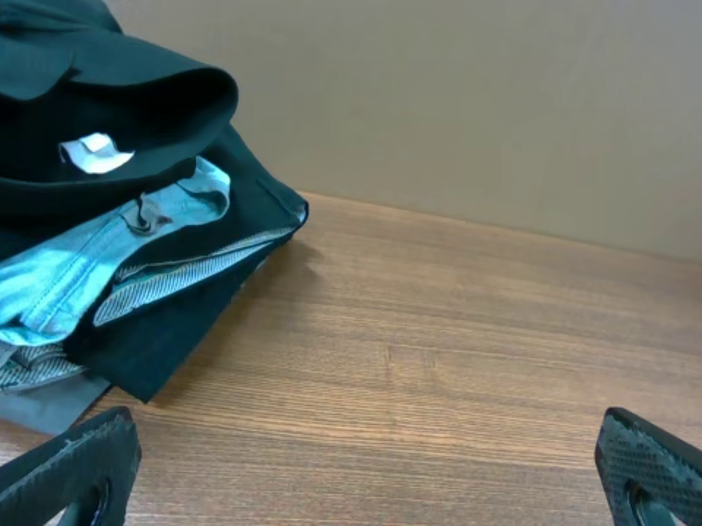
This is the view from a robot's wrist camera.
[INFO] foreground pick, the spot at pixel (70, 237) vs the spot at pixel (445, 161): the spot at pixel (70, 237)
[INFO] foreground pick, the spot at pixel (152, 475) vs the spot at pixel (199, 178): the spot at pixel (152, 475)
[INFO] foreground pick, the spot at pixel (500, 395) vs the spot at pixel (626, 113): the spot at pixel (500, 395)
[INFO] the spot at pixel (534, 417) camera distance: 13.6 inches
[INFO] the spot at pixel (534, 417)–the spot at pixel (500, 395) distance: 1.1 inches
